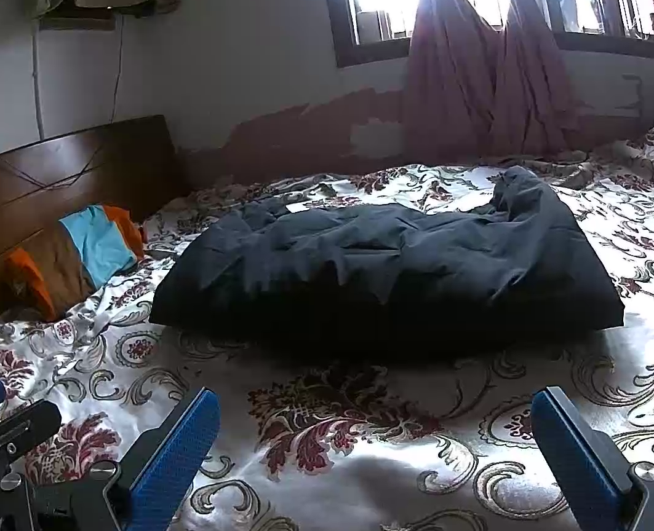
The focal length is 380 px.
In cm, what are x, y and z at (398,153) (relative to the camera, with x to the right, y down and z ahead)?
(27.3, -44.2, 142.7)

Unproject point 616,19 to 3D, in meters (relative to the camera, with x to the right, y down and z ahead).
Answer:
(1.095, -1.016, 0.917)

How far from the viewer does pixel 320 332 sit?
353 mm

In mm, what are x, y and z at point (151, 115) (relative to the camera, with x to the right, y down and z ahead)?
(-867, -723, 1592)

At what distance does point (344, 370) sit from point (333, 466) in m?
0.117

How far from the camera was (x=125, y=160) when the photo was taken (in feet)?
4.466

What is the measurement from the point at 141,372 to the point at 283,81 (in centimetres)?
136.9

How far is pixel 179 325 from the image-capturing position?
1.414 ft

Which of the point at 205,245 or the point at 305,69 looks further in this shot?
the point at 305,69

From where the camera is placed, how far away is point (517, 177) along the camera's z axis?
45.6 centimetres

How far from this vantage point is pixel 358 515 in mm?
220

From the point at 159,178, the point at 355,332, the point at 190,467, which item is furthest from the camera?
the point at 159,178

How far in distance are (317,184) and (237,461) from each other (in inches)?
43.55

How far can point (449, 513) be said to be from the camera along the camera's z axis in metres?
0.197

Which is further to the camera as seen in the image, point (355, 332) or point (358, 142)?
point (358, 142)

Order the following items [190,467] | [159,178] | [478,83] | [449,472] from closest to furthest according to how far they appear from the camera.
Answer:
[190,467], [449,472], [478,83], [159,178]

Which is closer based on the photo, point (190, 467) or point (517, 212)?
point (190, 467)

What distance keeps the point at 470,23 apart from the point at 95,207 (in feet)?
4.824

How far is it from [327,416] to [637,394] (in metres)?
0.268

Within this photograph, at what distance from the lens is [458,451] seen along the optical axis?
0.242 metres

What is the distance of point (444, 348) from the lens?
0.328m

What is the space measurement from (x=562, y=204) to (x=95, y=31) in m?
1.842

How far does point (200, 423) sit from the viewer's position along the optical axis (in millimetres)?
98
